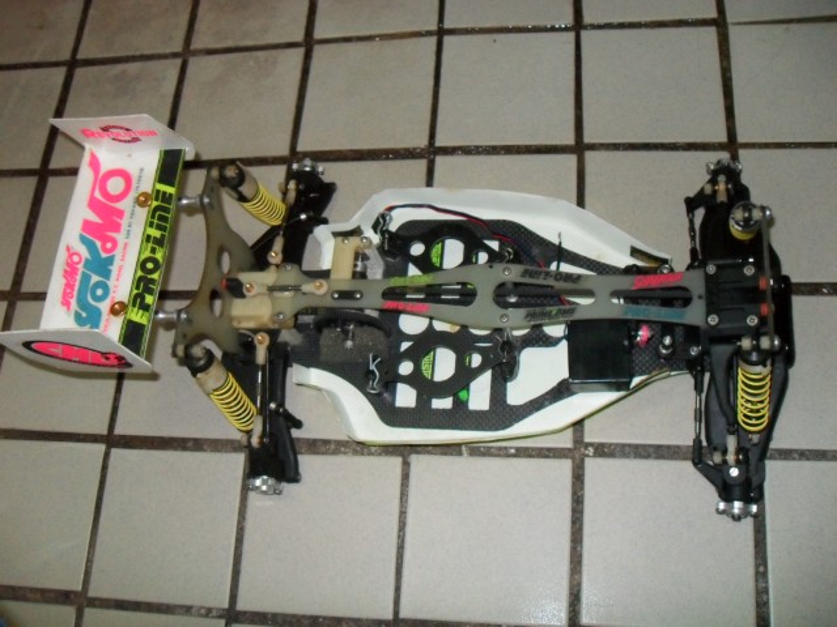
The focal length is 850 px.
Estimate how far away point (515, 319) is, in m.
0.431
